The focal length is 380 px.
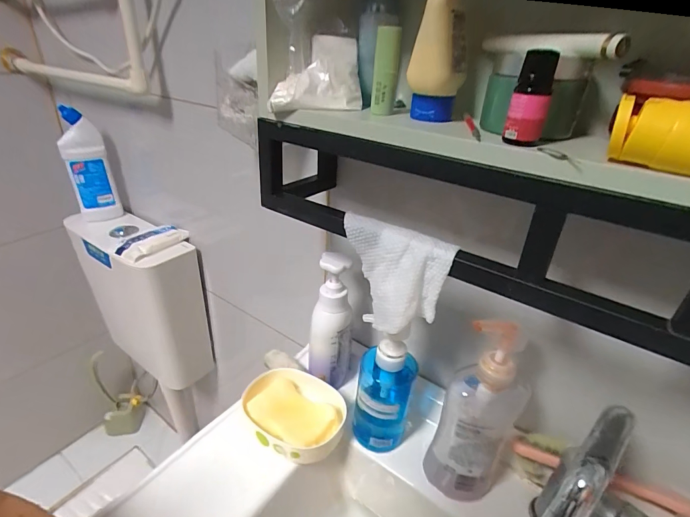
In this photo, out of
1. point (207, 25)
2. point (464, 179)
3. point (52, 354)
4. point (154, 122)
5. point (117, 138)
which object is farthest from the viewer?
point (52, 354)

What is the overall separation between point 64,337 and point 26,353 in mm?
131

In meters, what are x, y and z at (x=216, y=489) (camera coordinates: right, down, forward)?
(-0.147, 0.264, 0.435)

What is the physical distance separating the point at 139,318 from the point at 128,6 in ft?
2.07

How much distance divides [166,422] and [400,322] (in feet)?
4.92

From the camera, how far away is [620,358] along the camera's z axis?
388 mm

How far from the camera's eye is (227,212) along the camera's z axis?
895 millimetres

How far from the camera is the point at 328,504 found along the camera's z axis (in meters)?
0.51

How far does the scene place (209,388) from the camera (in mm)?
1122

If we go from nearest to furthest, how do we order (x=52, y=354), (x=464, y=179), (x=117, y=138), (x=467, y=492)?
(x=464, y=179), (x=467, y=492), (x=117, y=138), (x=52, y=354)

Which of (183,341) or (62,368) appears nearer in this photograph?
(183,341)

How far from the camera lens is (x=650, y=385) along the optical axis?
38.4 cm

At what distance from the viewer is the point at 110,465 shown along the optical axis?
1.37 meters

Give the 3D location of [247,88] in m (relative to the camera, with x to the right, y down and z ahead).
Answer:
(-0.113, -0.196, 0.440)

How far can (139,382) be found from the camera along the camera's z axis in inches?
49.02

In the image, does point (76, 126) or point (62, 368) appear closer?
point (76, 126)

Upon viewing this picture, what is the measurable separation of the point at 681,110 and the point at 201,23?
0.54 metres

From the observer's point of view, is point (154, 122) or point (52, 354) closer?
point (154, 122)

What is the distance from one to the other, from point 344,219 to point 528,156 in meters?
0.18

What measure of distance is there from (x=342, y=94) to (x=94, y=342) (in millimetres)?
1270

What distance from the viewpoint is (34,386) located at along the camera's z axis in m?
1.24

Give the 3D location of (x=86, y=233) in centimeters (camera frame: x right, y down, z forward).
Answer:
(-56.9, -5.5, 83.8)

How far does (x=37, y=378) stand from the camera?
1.25 meters
